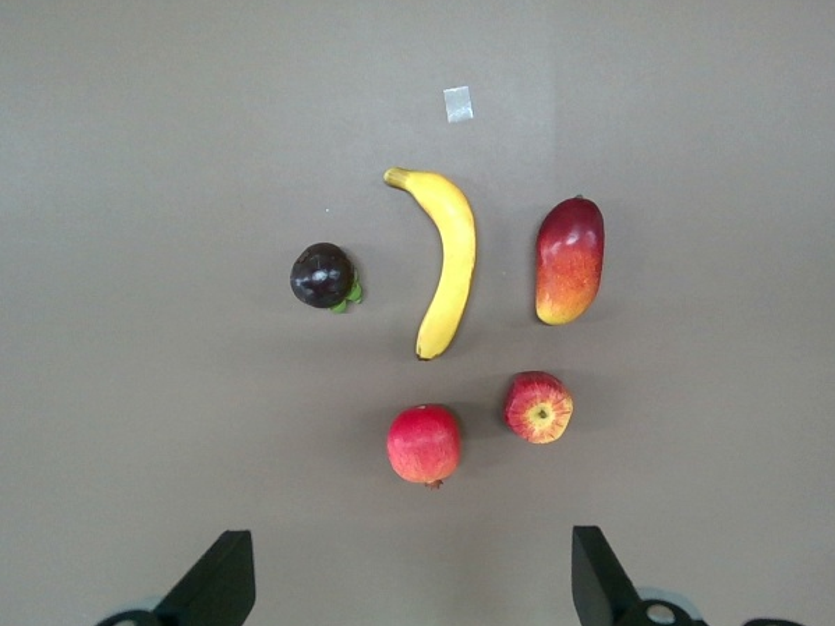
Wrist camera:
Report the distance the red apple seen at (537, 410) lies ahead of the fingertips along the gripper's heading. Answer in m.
0.345 m
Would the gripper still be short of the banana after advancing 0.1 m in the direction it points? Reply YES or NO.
YES
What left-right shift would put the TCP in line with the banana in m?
right 0.001 m
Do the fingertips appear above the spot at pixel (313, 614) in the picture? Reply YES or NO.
YES
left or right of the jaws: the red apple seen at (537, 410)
right
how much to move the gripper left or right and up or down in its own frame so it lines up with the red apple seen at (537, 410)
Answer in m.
right 0.092 m, down 0.038 m
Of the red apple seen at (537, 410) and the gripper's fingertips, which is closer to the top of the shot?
the red apple seen at (537, 410)
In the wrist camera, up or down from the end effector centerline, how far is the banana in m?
up 0.160 m
